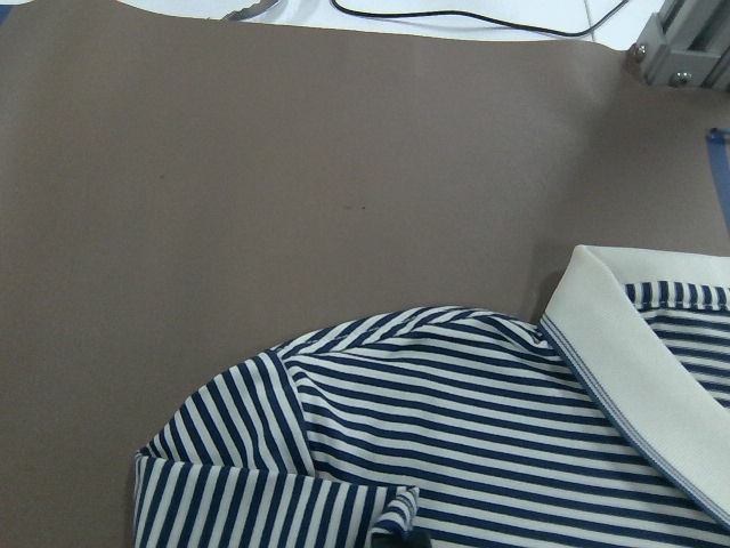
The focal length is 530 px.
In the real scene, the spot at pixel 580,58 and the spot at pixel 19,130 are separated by 31 cm, point to point.
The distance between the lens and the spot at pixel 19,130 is 27 cm.
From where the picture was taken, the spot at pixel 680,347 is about 22 cm away.
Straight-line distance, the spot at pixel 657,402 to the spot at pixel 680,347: 3 cm.
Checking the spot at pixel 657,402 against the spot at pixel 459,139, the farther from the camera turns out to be the spot at pixel 459,139.
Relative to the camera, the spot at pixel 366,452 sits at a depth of 19 cm.
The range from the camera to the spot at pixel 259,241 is 24 cm.
